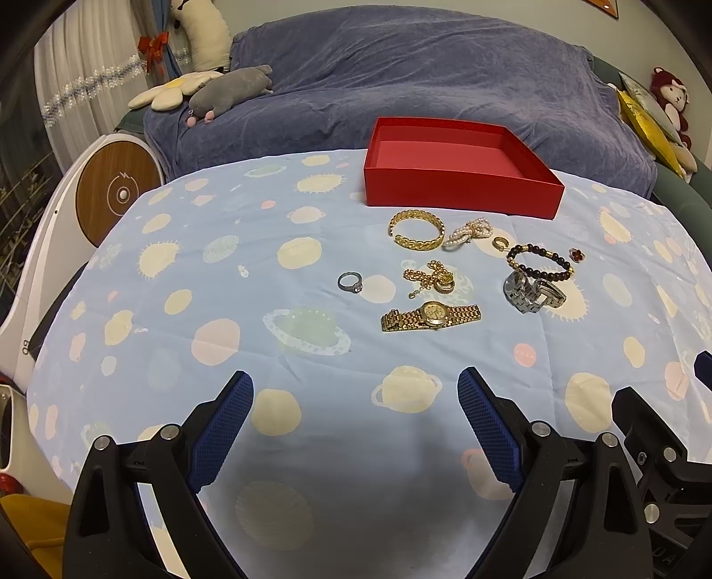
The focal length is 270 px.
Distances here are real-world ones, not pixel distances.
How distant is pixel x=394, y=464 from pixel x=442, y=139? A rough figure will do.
20 inches
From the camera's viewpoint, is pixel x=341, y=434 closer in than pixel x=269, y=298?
yes
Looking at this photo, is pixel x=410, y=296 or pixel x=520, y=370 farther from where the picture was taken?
pixel x=410, y=296
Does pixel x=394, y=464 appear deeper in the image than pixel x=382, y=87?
no
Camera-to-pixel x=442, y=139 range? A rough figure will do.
17 inches
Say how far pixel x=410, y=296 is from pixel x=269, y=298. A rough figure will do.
5 inches
